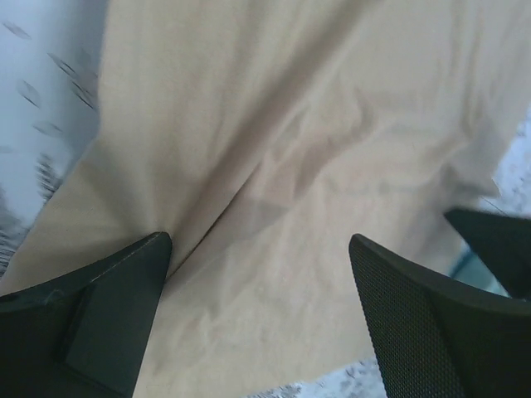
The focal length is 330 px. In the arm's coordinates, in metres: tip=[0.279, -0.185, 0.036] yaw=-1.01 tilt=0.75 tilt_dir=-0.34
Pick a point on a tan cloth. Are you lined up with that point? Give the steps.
Tan cloth: at (274, 166)
Going straight down, the gripper lands at: (228, 220)
Gap right in the image ≈ 0.028 m
Gap up in the image ≈ 0.024 m
Image right, in the arm's axes = (cos(yaw), sin(yaw)) = (cos(-1.01), sin(-1.01)) = (0.532, -0.847)
Image up, in the arm's axes = (-sin(yaw), cos(yaw)) = (0.847, 0.532)
Move = gap right * image right + gap up * image up = 0.028 * (0.532, -0.847) + 0.024 * (0.847, 0.532) = (0.035, -0.011) m
New position = tip + move = (0.279, -0.185) + (0.035, -0.011) = (0.314, -0.196) m
Distance to move = sqrt(0.035^2 + (-0.011)^2) = 0.037 m
Lined up (within 0.02 m)? 0.037 >= 0.02, so no
